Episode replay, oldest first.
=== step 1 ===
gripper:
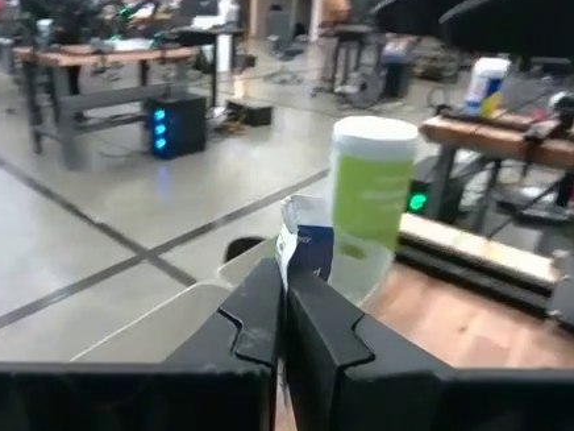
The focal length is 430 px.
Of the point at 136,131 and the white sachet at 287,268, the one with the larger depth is the point at 136,131.
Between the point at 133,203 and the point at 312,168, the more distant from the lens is the point at 312,168.
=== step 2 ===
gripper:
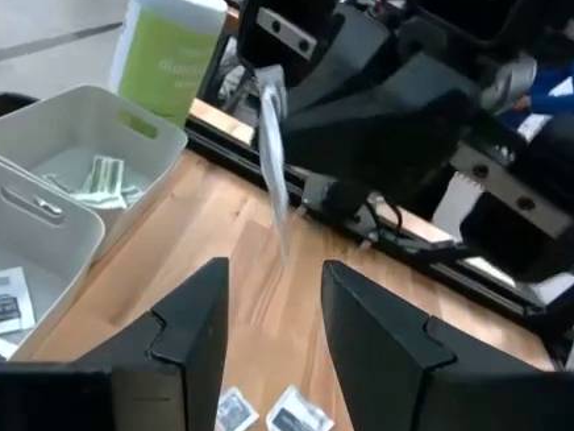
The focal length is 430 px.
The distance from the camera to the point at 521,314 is 0.68 meters.
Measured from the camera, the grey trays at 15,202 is 0.32 meters away.
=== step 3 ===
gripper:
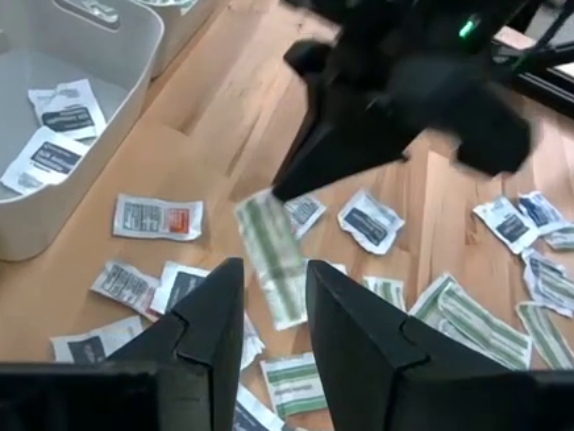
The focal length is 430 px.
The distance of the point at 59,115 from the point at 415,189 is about 0.32 meters.
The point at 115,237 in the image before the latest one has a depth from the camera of 0.38 meters.
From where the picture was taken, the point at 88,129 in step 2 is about 0.49 meters away.
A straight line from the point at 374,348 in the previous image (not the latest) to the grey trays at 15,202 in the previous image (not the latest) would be 0.34 meters long.
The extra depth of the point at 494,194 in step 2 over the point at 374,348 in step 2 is 0.10 meters.
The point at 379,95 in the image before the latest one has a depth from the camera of 0.16 meters.
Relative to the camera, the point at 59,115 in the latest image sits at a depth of 0.31 meters.
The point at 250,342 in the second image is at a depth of 0.41 meters.
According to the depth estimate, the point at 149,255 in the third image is 0.29 meters from the camera.
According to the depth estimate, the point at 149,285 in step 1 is 1.97 meters from the camera.
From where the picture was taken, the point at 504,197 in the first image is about 2.66 meters away.
